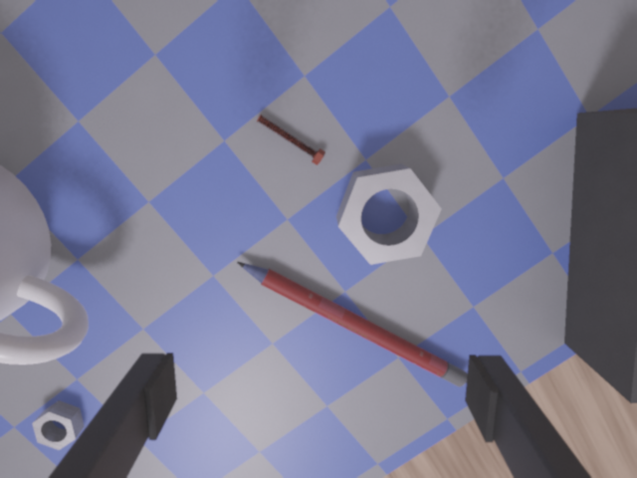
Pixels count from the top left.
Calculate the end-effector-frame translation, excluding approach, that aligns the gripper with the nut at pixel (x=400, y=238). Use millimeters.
35 mm right, 16 mm up
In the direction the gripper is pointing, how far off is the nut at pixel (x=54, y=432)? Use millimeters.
93 mm
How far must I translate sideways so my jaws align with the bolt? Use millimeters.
13 mm left
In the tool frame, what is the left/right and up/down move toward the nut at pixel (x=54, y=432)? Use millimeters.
138 mm left, 89 mm down
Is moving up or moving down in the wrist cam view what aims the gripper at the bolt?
up
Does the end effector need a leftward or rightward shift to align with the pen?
right
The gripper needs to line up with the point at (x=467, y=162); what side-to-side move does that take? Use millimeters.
67 mm right
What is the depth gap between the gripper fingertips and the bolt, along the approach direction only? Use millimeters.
96 mm
